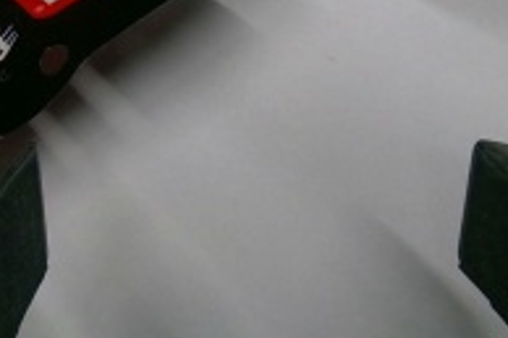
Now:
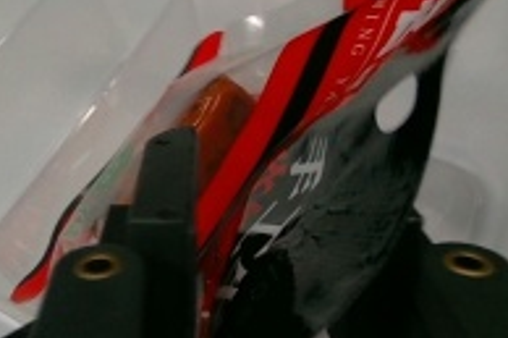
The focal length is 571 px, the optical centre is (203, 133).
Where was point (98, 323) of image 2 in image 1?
on the gripper
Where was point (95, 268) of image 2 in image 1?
on the gripper
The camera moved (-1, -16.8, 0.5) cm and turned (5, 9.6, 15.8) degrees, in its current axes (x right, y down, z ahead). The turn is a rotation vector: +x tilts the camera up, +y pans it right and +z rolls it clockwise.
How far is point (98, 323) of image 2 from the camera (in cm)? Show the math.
Same point in image 1: it moves with the camera, so can't triangulate
Depth ≈ 5.8 cm
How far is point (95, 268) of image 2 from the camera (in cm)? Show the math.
Same point in image 1: it moves with the camera, so can't triangulate
Depth ≈ 6.9 cm
